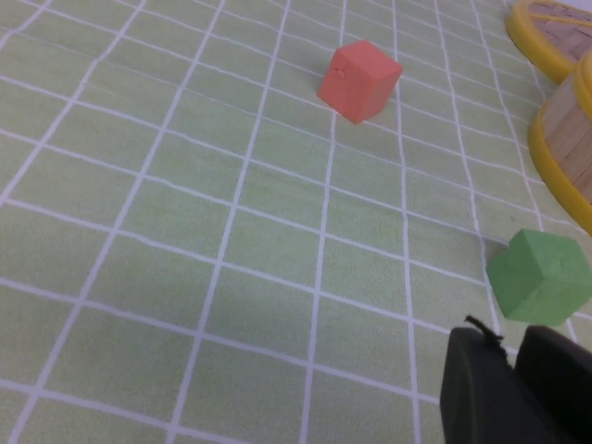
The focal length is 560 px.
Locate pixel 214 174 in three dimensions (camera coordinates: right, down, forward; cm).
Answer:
(-4.3, -2.5, 29.1)

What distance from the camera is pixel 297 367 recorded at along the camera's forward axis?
230 millimetres

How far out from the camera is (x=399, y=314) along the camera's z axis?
26.8 cm

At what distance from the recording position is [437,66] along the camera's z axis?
0.471 metres

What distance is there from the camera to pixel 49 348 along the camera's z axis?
200 mm

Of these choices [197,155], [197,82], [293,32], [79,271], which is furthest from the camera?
[293,32]

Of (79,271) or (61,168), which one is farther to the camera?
(61,168)

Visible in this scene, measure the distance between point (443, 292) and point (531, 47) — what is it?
363 mm

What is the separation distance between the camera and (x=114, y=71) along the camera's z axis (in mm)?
321

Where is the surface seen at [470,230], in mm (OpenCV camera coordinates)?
(103, 5, 332)

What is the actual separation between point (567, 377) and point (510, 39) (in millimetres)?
546

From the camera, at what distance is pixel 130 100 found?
1.014 feet

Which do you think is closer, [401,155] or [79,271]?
[79,271]

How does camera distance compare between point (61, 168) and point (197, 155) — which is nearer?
point (61, 168)

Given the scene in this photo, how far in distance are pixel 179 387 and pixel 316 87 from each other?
242 mm

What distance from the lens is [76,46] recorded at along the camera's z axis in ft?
1.068

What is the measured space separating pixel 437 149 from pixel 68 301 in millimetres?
261

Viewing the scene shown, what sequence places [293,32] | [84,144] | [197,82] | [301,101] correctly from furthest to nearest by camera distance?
[293,32]
[301,101]
[197,82]
[84,144]

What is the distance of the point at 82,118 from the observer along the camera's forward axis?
0.287m

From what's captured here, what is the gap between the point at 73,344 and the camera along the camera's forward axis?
204 millimetres

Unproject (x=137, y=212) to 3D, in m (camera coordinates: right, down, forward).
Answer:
(-0.073, -0.004, 0.256)

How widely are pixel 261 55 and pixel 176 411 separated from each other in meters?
0.264

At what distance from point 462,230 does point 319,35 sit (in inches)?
7.97
